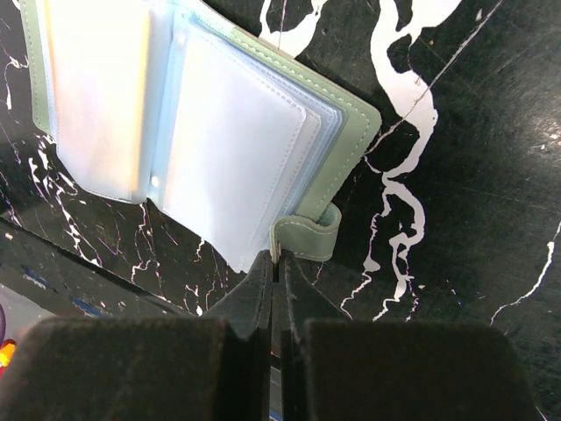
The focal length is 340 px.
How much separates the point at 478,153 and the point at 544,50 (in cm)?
3.0

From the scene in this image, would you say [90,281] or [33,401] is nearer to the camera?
[33,401]

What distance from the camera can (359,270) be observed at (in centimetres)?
15.1

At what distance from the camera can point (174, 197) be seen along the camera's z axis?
6.61 inches

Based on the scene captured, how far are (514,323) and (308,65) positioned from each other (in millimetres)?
123

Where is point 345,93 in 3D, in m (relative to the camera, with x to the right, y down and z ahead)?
(0.021, -0.039, 0.111)

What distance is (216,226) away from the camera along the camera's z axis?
0.162 m

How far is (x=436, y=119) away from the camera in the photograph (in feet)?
0.346

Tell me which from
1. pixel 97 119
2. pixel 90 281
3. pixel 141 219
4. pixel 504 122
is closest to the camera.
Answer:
pixel 504 122

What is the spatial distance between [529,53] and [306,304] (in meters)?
0.086

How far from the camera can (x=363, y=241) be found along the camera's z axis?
14.2cm

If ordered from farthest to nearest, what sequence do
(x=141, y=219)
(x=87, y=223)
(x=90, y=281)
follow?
1. (x=90, y=281)
2. (x=87, y=223)
3. (x=141, y=219)

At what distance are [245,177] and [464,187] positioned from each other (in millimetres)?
78

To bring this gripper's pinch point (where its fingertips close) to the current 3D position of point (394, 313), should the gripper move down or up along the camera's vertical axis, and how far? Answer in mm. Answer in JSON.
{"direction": "down", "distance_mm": 25}

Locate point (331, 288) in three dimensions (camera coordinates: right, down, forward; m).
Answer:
(0.024, 0.035, 0.164)

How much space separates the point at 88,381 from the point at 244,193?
4.47 inches

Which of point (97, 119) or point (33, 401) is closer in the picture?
point (33, 401)

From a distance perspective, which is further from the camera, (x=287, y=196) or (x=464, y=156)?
(x=287, y=196)

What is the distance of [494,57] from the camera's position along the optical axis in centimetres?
9.1

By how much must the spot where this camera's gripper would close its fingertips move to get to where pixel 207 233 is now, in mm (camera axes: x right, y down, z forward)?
(-35, -10, 20)

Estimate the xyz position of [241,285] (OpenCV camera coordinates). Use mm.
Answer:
(-12, 21, 103)

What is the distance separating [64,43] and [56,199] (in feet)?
0.433

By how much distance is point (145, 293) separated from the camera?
0.264 m

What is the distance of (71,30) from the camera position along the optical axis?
0.463ft

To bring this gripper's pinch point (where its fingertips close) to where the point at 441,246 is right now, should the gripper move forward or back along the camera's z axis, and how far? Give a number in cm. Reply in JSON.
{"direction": "back", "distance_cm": 2.2}

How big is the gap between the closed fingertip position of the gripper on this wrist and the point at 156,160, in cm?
7.4

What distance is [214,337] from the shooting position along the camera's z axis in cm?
3.3
